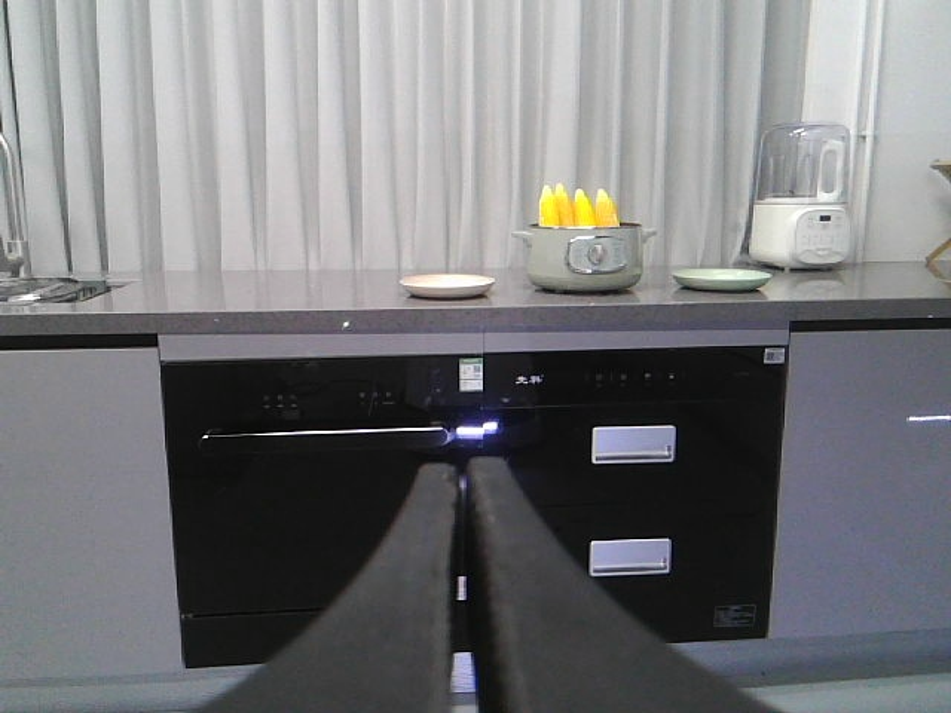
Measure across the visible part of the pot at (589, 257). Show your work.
Physical size ~ 23.7 cm
Endpoints: (528, 259), (643, 257)
Apparent size = sqrt((643 - 528)**2 + (259 - 257)**2) = 115 px
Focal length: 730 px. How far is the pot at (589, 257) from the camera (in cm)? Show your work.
Distance from the camera = focal length * physical size / apparent size = 730 * 23.7 / 115 = 150.4 cm
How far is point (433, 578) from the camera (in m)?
0.081
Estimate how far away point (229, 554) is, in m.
1.406
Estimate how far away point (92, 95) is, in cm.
184.6
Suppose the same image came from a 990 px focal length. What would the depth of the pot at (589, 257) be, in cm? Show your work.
Distance from the camera = focal length * physical size / apparent size = 990 * 23.7 / 115 = 204.0 cm
